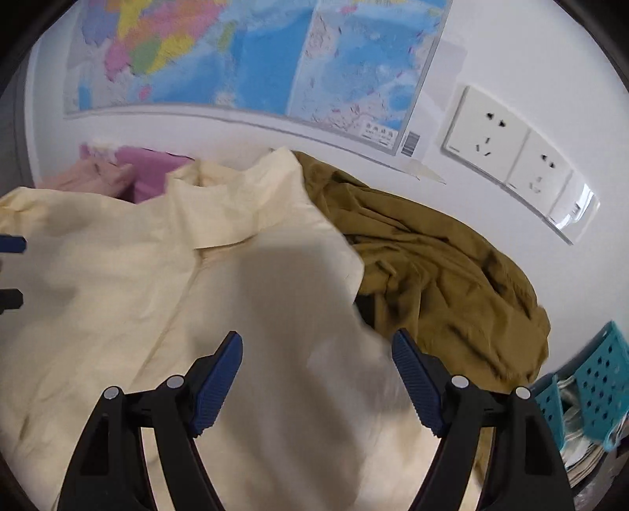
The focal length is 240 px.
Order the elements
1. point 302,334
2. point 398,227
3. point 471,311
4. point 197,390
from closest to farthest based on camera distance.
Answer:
1. point 197,390
2. point 302,334
3. point 471,311
4. point 398,227

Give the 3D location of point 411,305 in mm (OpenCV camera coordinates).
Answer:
(79, 29, 194)

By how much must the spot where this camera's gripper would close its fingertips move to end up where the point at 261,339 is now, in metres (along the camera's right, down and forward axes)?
(-0.039, 0.009, 0.027)

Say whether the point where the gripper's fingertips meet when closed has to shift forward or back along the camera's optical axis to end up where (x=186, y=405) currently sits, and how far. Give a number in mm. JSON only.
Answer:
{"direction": "back", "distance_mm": 66}

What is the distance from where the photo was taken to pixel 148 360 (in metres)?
0.145

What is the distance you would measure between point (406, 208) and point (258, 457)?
0.247 m

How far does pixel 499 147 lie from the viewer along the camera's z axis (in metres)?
0.179

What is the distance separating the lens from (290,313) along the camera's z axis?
15.8 cm

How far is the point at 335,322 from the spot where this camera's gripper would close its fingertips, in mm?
20

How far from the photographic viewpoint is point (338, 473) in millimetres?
97

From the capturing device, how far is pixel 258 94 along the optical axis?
21.9cm

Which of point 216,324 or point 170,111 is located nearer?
point 216,324

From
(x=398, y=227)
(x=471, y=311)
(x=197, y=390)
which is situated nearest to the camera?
(x=197, y=390)

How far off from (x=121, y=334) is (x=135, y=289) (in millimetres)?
48

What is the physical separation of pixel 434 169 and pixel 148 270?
12.31 inches

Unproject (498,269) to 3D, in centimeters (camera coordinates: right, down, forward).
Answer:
(18.9, -0.2, 20.3)

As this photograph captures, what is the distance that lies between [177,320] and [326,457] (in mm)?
146

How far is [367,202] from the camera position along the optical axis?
238mm

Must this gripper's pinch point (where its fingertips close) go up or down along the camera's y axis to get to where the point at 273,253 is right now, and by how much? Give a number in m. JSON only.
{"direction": "up", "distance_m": 0.050}

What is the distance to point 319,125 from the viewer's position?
230 millimetres

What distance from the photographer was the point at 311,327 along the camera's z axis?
5.85 inches

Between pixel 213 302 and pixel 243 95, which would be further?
pixel 243 95

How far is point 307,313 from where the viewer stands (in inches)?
6.05

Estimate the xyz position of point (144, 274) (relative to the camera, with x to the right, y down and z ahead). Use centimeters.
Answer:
(-16.8, 0.3, 19.3)

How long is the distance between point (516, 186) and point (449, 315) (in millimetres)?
177

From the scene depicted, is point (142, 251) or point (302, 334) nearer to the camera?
point (302, 334)

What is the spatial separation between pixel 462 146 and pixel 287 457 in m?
0.302
